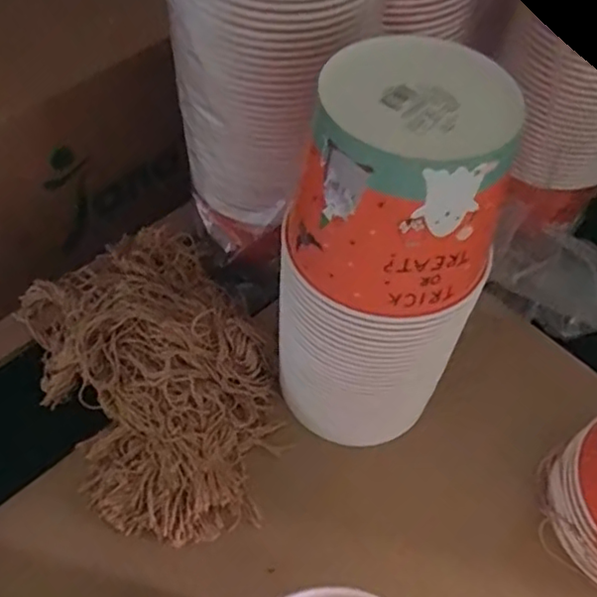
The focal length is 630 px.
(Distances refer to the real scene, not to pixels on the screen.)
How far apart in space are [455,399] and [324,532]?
0.189 meters

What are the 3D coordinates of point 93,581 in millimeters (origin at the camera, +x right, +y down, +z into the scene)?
(-189, 262, 582)

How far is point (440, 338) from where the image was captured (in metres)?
0.565

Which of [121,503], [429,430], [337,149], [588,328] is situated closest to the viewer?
[337,149]

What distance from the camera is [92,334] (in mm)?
619

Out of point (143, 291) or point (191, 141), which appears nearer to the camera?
point (191, 141)

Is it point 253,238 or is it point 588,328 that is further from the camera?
point 588,328

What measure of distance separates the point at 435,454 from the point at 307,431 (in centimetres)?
13.0

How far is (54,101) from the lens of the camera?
2.327 ft

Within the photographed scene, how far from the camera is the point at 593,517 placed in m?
0.539

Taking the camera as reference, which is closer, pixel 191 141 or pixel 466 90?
pixel 466 90

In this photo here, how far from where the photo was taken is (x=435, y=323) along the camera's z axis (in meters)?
0.555

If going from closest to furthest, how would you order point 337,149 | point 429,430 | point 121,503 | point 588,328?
1. point 337,149
2. point 121,503
3. point 429,430
4. point 588,328

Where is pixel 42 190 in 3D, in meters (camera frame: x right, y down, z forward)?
(-0.316, -0.133, 0.777)

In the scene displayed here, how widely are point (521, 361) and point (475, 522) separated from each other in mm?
166

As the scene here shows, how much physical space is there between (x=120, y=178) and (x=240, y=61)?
441 millimetres

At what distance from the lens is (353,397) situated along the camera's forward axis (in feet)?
1.965

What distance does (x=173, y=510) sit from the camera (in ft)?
1.887

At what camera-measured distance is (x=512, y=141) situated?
1.195ft

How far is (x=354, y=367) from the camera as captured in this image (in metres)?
0.580

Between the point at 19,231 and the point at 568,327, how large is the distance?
2.242ft

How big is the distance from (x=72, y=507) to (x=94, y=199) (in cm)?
41.9

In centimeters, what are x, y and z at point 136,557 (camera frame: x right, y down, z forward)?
(-15.1, 24.1, 58.5)
